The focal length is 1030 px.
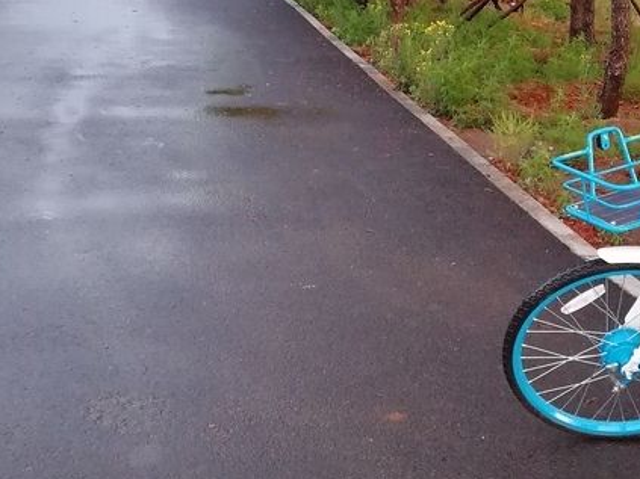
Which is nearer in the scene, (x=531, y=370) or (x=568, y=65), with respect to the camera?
(x=531, y=370)

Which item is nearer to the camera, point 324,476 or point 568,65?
point 324,476

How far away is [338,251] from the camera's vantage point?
5659 millimetres

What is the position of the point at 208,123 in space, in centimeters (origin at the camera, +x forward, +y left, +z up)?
(877, 91, 98)

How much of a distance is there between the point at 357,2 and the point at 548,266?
11361 mm

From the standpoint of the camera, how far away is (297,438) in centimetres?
374

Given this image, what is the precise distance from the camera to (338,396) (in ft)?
13.2

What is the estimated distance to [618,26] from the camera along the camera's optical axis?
28.8ft

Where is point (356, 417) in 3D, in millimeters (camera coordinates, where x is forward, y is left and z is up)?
(3867, -141, -648)

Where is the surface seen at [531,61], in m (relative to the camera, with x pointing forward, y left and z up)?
(11.10, -2.32, 1.97)

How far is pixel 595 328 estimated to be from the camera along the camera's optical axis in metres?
3.63

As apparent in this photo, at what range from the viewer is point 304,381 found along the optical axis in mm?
4172

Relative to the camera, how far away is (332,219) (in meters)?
6.22

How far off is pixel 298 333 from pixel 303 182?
2.53m

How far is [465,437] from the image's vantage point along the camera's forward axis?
3.70 metres

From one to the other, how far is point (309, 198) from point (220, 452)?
314cm

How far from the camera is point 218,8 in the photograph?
17702 mm

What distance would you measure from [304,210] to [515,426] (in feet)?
9.45

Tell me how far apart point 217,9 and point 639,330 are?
586 inches

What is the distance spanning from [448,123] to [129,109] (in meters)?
2.77
